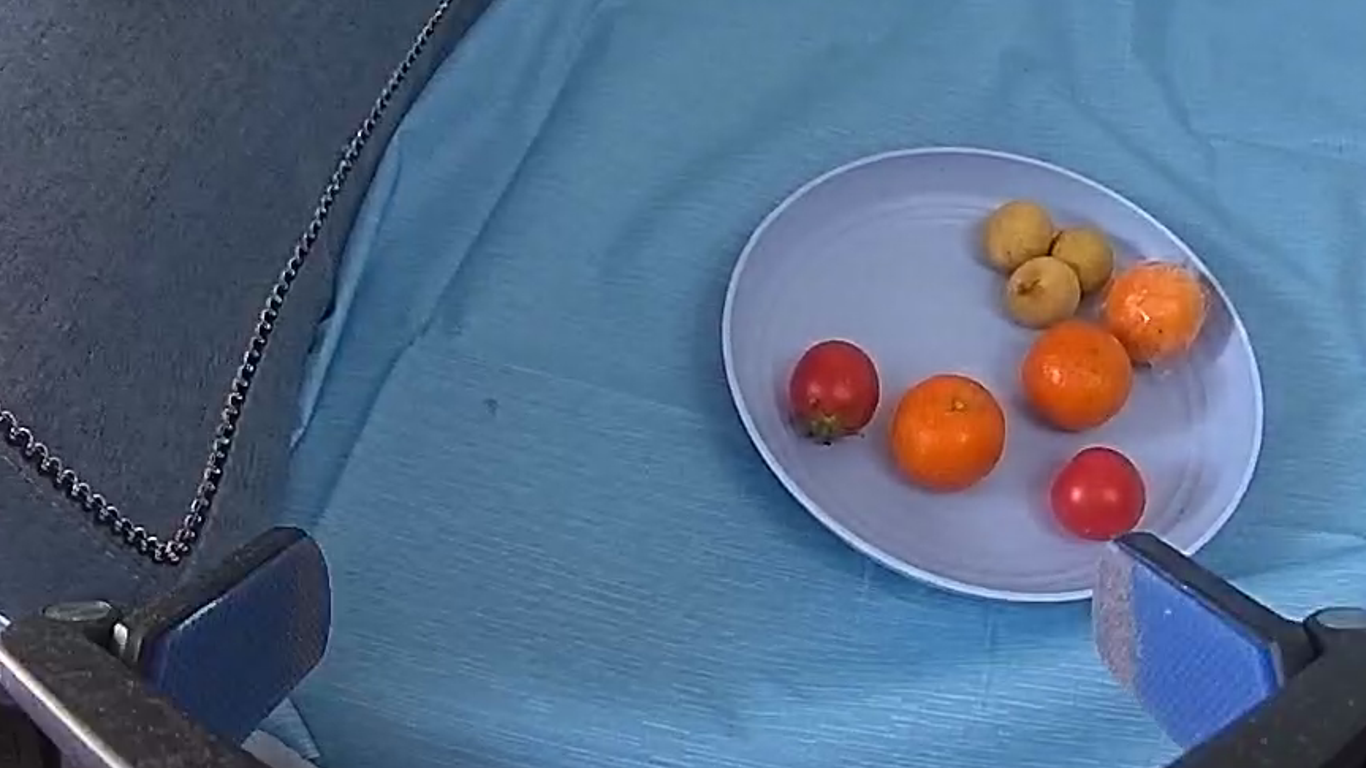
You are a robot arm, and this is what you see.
> Sweeping your eyes across from the right edge, would the orange fruit @ [950, 425] be seen after or before the midpoint?
Before
> Scanned at equal distance, which of the plate @ [871, 252] or the orange fruit @ [950, 425] would fill fewer pixels of a time-of-flight sensor's image?
The orange fruit
> When sorting by increasing size, is it an error if the orange fruit @ [950, 425] comes later than the plate @ [871, 252]?
Yes
> After turning the picture upside down, would the orange fruit @ [950, 425] end up nearer the bottom edge than the brownish-yellow fruit @ [1047, 295]?
No
> Rejecting the object shown lower in the frame, which of the brownish-yellow fruit @ [1047, 295] or the orange fruit @ [950, 425] would be chosen?
The brownish-yellow fruit
